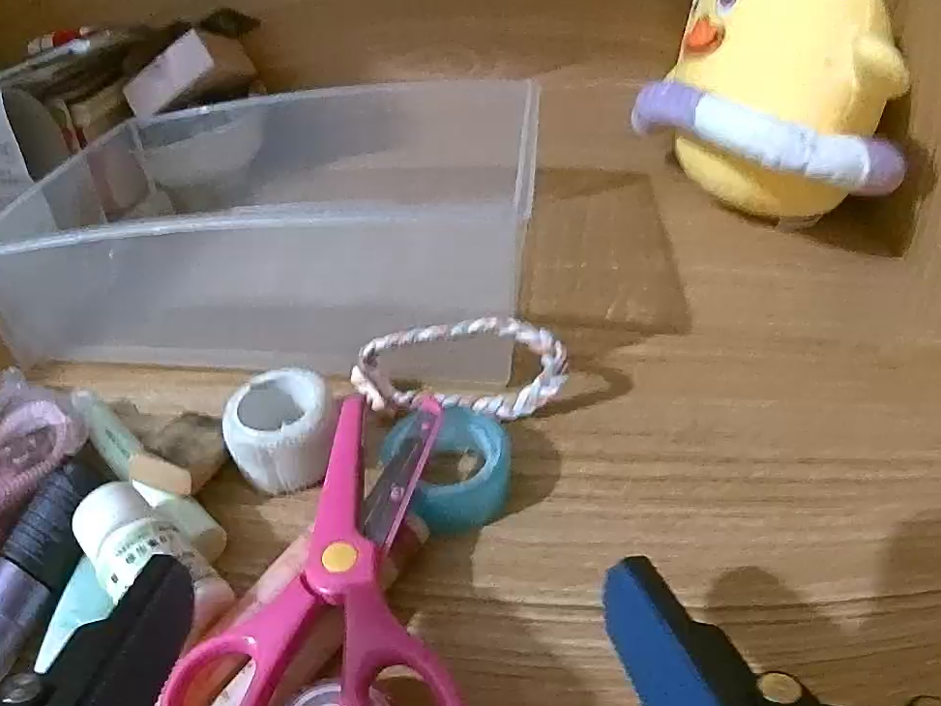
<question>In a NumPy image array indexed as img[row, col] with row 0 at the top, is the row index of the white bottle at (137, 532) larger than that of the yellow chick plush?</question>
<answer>Yes.</answer>
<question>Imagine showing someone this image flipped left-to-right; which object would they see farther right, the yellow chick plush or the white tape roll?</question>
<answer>The white tape roll.</answer>
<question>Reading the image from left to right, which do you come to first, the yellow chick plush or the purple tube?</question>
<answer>The purple tube.</answer>
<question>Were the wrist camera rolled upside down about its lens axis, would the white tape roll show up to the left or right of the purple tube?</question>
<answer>Left.</answer>
